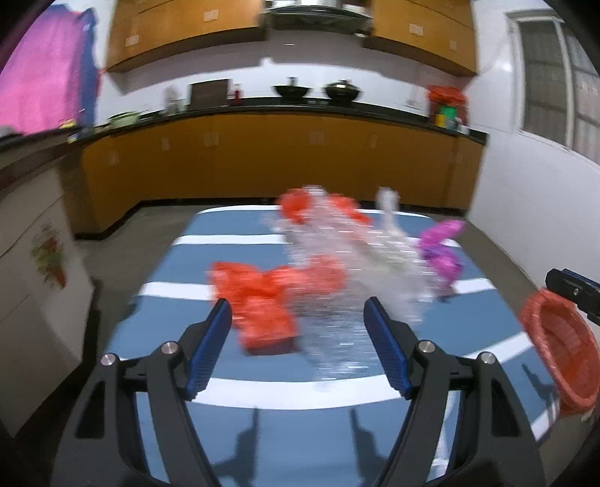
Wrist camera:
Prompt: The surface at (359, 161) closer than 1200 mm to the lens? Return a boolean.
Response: false

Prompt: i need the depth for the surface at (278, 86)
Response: 143.3 cm

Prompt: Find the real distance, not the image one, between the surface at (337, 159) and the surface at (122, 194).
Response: 165.7 cm

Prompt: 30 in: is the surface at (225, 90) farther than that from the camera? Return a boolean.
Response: true

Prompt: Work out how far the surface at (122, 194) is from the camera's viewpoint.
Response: 136.5 cm

